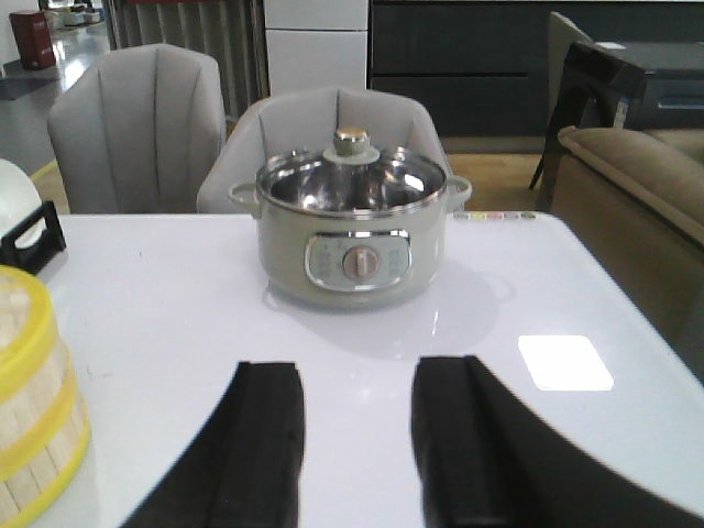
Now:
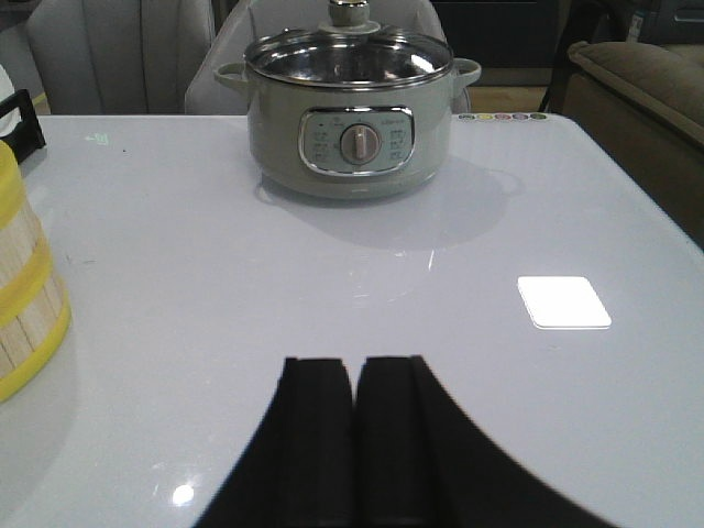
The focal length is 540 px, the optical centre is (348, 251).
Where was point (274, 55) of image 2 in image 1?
[281, 173]
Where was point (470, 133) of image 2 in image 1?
[464, 233]
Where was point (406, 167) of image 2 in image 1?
[404, 281]
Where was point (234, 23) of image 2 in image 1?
[244, 129]
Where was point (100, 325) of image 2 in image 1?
[118, 445]
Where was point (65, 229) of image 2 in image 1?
[85, 339]
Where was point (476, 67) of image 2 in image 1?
[468, 186]
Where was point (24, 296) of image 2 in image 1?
[53, 427]
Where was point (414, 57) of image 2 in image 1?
[411, 179]
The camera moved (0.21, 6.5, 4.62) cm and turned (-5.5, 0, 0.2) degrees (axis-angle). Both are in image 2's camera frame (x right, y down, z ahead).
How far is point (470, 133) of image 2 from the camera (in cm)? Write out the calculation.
Match in image 1: (464, 233)
Lens distortion: small
Without the rotation = (464, 233) rotated by (5.5, 0, -0.2) degrees = (465, 180)
Parallax in y = 180 − 133 = 47 px
Pixels from centre = 180 − 251 = -71 px
Depth = (focal length × move down − pixels from centre × move ahead) / parallax = (540 × 6.5 − (-71) × 4.62) / 47 = (3510 − (-328.02)) / 47 = 3838.02 / 47 = 81.7 cm
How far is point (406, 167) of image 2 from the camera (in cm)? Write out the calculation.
Match in image 1: (404, 281)
Lens distortion: small
Without the rotation = (404, 281) rotated by (5.5, 0, -0.2) degrees = (404, 229)
Parallax in y = 229 − 167 = 62 px
Pixels from centre = 229 − 251 = -22 px
Depth = (focal length × move down − pixels from centre × move ahead) / parallax = (540 × 6.5 − (-22) × 4.62) / 62 = (3510 − (-101.64)) / 62 = 3611.64 / 62 = 58.3 cm
